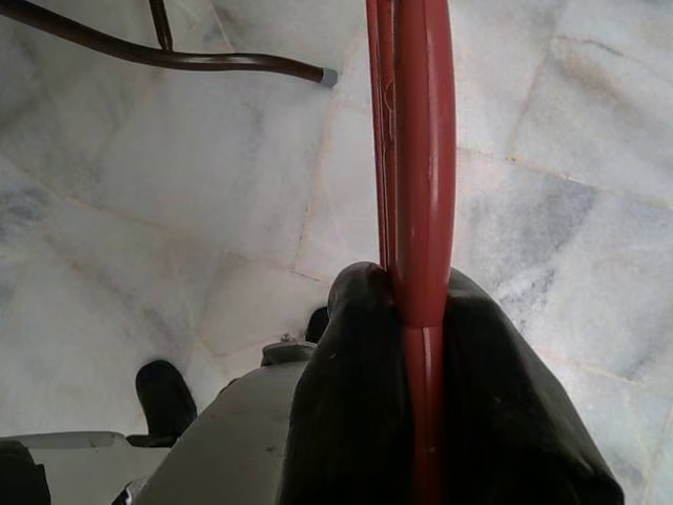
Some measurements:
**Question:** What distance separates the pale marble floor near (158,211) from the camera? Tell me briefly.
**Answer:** The distance between the lens and the pale marble floor near (158,211) is 638 millimetres.

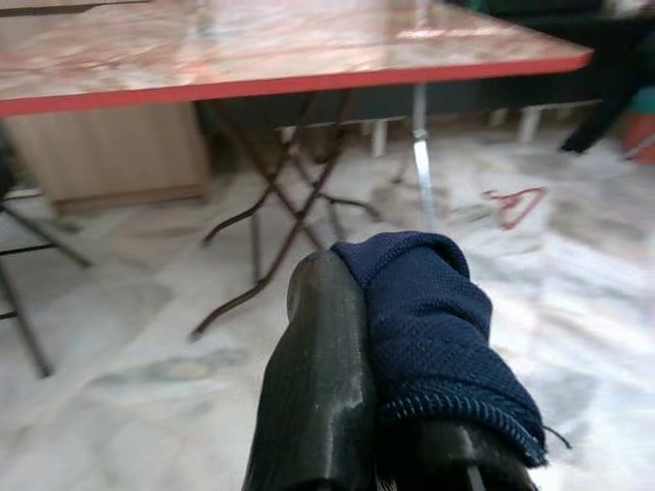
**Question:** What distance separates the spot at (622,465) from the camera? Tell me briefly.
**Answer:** The distance between the lens and the spot at (622,465) is 829 millimetres.

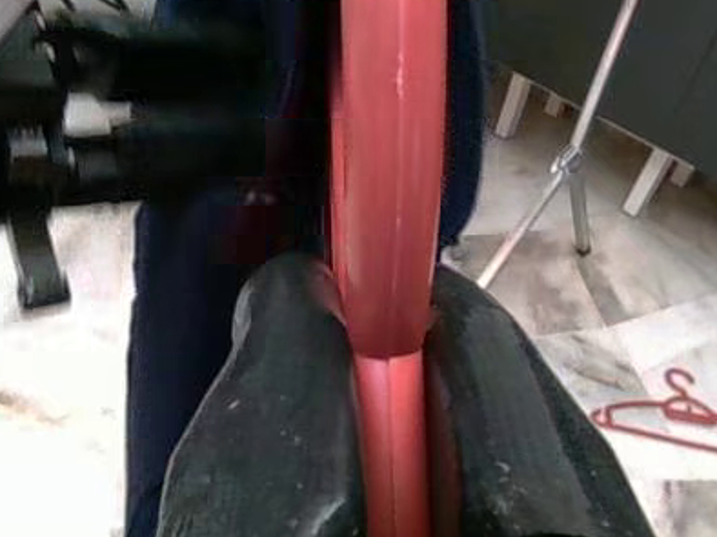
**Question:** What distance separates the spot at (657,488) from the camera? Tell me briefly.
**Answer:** The distance between the lens and the spot at (657,488) is 1164 millimetres.

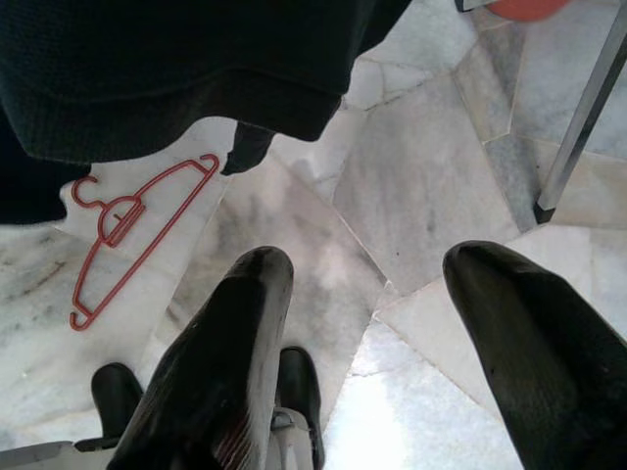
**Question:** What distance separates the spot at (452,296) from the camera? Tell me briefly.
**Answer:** The distance between the lens and the spot at (452,296) is 104 millimetres.

